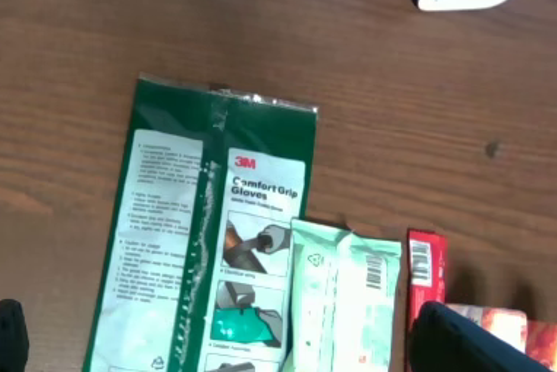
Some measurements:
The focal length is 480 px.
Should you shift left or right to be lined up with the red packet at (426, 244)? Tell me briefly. My answer: right.
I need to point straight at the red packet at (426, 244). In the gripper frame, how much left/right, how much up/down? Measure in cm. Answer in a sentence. The gripper should go 16.0cm to the right and 14.1cm down.
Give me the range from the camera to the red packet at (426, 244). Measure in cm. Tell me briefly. Roughly 35.6cm.
